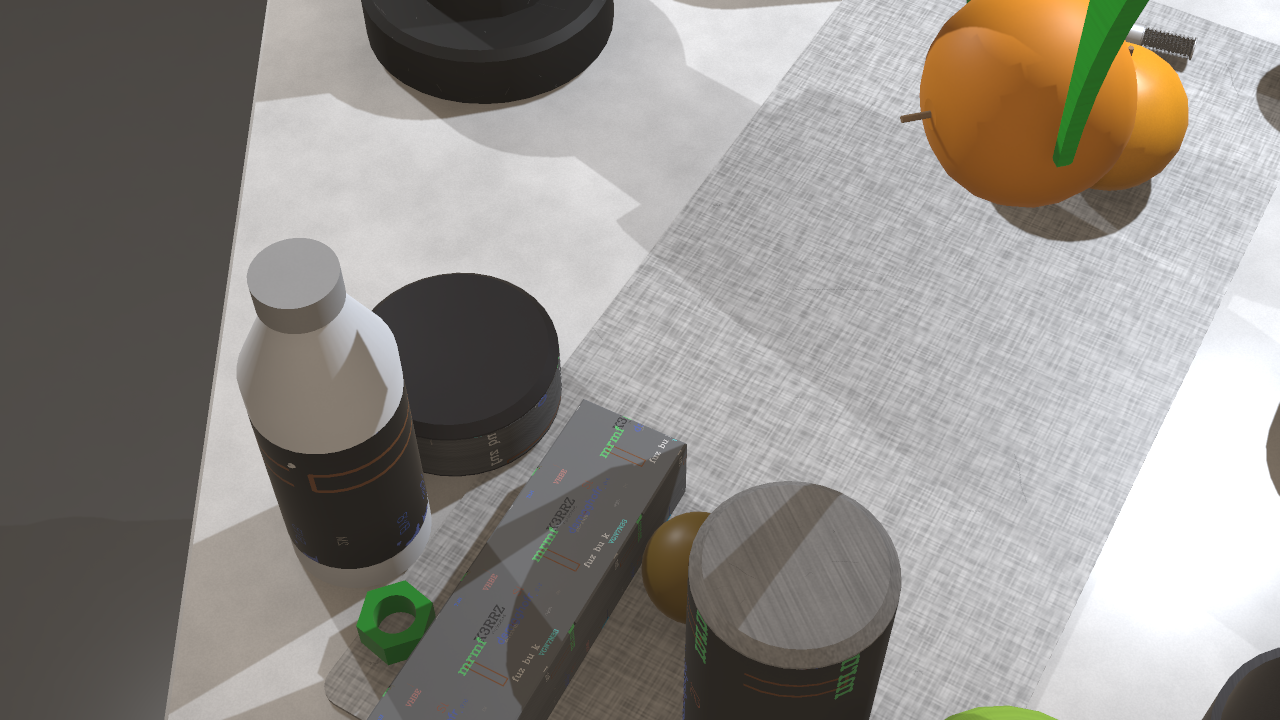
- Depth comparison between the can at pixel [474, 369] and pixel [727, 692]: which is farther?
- The can at pixel [474, 369].
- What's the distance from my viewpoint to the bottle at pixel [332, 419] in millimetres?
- Around 553 millimetres.
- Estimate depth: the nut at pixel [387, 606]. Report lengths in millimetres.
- Around 629 millimetres.
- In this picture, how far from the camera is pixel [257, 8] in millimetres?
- Around 2153 millimetres.
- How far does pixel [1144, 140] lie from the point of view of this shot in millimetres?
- Around 720 millimetres.
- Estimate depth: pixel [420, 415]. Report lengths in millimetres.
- Around 648 millimetres.
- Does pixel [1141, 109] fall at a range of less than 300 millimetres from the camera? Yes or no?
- No.
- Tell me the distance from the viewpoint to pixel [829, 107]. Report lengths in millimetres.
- Around 798 millimetres.
